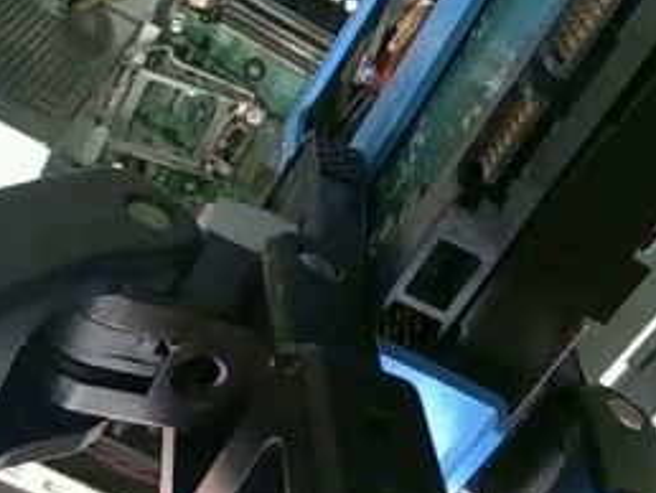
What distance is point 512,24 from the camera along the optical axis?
128 mm

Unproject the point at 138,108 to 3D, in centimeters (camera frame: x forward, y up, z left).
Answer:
(51.6, 6.9, 9.5)

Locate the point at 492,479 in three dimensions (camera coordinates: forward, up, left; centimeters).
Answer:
(12.9, -3.0, -2.1)

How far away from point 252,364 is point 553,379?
0.04m

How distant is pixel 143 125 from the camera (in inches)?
20.57

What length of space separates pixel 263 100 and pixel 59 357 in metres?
0.42

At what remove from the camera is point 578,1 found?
116 millimetres

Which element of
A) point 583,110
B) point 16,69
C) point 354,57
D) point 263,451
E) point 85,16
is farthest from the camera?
point 85,16

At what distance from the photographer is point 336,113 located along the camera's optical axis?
0.592 ft

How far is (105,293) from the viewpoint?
10.1cm

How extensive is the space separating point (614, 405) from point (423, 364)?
25 mm

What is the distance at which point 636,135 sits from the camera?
0.12 meters

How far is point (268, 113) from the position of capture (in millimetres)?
520

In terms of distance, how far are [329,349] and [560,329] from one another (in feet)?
0.15

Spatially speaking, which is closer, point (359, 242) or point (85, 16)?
point (359, 242)

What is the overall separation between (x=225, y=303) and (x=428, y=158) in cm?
3.7

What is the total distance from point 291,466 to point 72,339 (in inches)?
1.23

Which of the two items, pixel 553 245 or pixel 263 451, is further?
pixel 553 245

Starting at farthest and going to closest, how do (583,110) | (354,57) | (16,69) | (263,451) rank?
(16,69), (354,57), (583,110), (263,451)

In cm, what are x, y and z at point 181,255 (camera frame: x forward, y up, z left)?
(10.7, -0.1, 1.5)

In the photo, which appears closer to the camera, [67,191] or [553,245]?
[67,191]

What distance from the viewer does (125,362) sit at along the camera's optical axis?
10.7 centimetres

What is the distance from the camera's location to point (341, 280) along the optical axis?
0.381 feet
